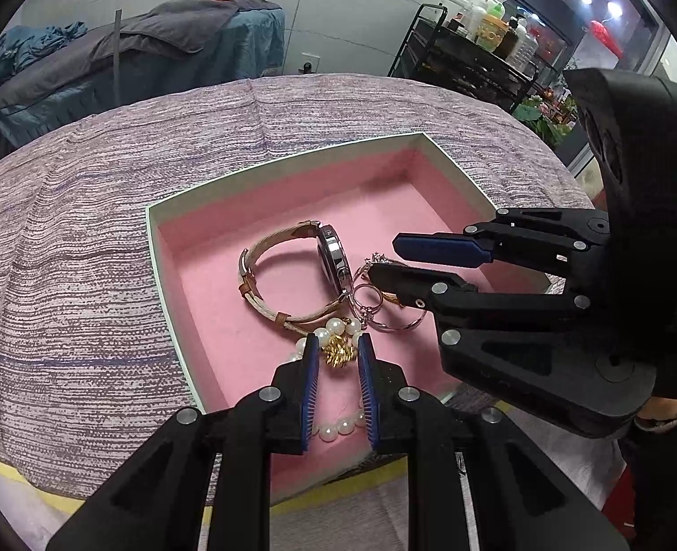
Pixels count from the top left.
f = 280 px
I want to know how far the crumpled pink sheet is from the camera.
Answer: Can't see any crumpled pink sheet.
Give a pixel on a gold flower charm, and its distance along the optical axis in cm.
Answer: (x=337, y=352), 13.4 cm
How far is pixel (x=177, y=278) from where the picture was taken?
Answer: 14.0 cm.
